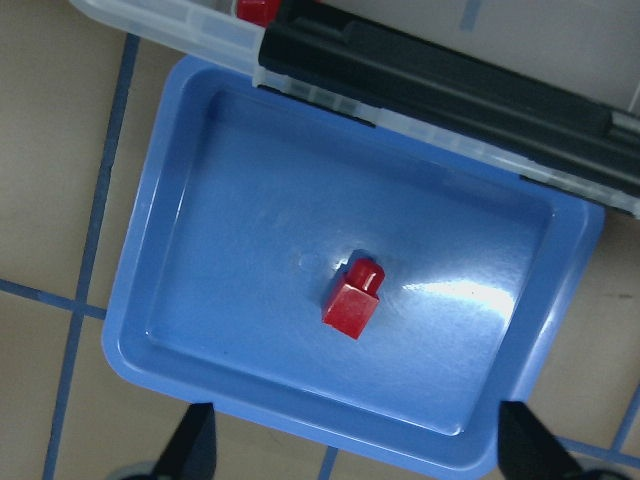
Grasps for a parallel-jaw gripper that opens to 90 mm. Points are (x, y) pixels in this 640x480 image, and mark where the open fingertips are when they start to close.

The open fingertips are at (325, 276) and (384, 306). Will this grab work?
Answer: Yes

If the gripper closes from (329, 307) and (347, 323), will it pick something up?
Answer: No

